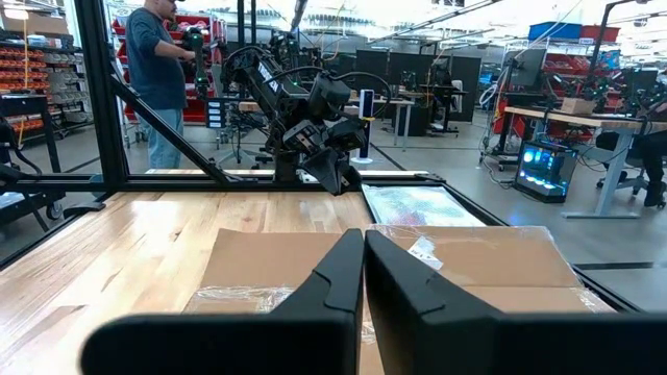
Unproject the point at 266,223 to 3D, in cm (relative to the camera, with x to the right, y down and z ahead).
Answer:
(-11.5, 6.1, 58.8)

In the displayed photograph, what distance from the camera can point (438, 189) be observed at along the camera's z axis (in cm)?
77.3

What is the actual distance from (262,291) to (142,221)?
311 mm

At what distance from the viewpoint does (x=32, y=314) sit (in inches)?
13.76

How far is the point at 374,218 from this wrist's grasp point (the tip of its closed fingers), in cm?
50.6

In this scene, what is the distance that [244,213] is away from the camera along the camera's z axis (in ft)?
2.06

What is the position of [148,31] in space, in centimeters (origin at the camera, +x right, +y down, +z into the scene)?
(-113.5, -96.6, 206.9)

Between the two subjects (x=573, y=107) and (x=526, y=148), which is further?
(x=526, y=148)

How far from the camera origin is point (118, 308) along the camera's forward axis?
0.36 meters

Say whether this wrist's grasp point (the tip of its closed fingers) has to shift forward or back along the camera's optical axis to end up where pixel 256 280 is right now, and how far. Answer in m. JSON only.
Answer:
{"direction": "forward", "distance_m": 0.302}

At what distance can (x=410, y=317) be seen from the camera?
6.3 centimetres

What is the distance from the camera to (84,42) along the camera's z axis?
0.59 m

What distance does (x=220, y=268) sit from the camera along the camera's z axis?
0.43 m

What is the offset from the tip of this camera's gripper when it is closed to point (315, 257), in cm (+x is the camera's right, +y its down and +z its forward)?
(-3.3, 7.3, 33.8)

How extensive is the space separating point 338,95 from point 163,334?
598 mm

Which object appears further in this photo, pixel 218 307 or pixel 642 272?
pixel 642 272

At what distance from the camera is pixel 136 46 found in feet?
6.88

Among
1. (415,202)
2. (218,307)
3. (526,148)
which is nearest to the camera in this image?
(218,307)

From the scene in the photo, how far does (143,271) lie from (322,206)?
0.34 m

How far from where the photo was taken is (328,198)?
723 mm

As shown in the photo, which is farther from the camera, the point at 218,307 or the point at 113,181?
the point at 113,181

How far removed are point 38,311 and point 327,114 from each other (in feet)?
1.60

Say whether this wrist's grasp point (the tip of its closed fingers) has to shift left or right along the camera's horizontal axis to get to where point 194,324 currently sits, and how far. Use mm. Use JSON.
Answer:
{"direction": "left", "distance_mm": 25}

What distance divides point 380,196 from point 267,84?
1.140 ft

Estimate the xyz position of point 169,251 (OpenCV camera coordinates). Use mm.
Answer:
(-235, 91, 486)

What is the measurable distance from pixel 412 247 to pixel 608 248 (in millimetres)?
2644

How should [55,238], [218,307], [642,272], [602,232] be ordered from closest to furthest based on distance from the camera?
[218,307] → [55,238] → [642,272] → [602,232]
